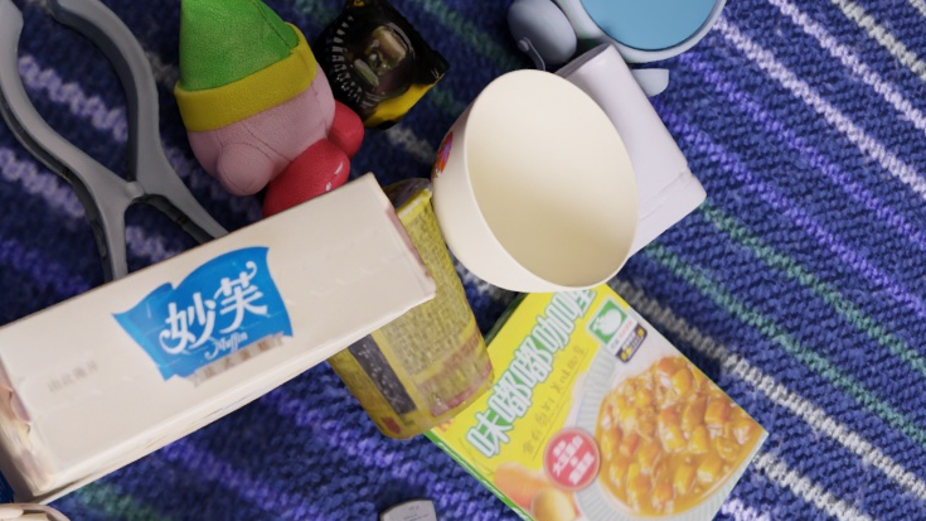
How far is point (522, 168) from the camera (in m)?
0.583
